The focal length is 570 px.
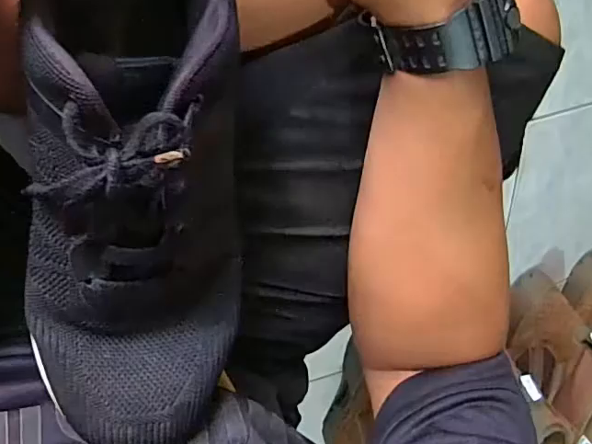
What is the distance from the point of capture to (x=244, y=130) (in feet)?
1.07

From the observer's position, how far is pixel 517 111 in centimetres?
34.5

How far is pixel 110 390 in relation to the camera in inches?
9.55

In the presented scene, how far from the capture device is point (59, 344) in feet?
0.78

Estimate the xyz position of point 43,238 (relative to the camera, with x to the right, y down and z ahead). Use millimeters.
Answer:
(-110, 8, 232)

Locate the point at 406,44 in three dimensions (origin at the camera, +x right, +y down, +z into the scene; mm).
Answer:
(52, -75, 239)

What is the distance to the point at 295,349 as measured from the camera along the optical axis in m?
0.39

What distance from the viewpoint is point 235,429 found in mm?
284

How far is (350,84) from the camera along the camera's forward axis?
0.31m

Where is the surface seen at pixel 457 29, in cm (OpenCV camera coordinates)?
(7.3, -7.7, 22.6)

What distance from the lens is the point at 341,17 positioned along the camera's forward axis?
1.018 feet

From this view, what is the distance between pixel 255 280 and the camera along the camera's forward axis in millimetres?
342
